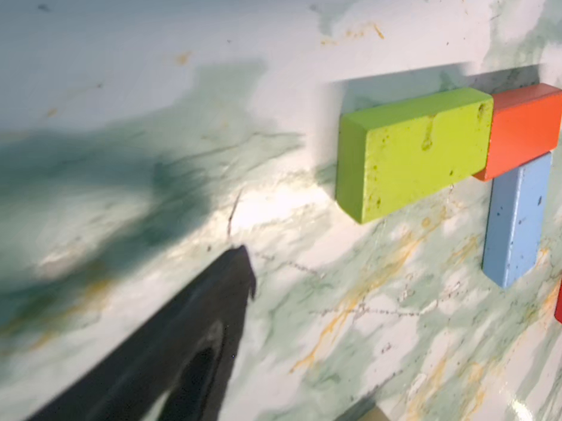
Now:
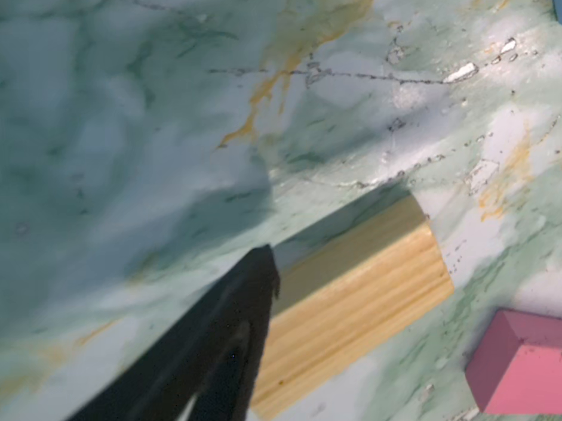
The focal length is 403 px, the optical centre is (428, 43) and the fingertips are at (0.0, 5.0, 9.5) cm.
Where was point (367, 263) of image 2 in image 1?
out of view
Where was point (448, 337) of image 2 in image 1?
out of view
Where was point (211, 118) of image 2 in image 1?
[294, 350]
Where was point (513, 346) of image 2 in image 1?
out of view
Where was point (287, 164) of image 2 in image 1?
[320, 384]
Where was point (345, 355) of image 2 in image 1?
out of view
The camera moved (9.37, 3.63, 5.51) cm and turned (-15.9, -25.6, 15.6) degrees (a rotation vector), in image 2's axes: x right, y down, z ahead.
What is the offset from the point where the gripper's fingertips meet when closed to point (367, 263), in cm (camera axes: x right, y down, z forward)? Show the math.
In image 1: out of view, so can't triangulate
Depth by eye ≈ 10.8 cm
Right of the camera ≈ -1.7 cm
Down from the camera ≈ 5.6 cm
From the fingertips = (right, down, depth) − fingertips = (-1.7, 5.6, 10.8) − (0.0, 5.0, 9.5) = (-1.7, 0.6, 1.3) cm
Would the fingertips close on that exact spot? maybe
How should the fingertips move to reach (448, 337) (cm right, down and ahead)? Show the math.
In image 1: out of view, so can't triangulate
Depth by eye ≈ 14.9 cm
Right of the camera ≈ 0.7 cm
Down from the camera ≈ 10.2 cm
From the fingertips = (right, down, depth) − fingertips = (0.7, 10.2, 14.9) − (0.0, 5.0, 9.5) = (0.7, 5.2, 5.4) cm
Would the fingertips close on that exact spot? no
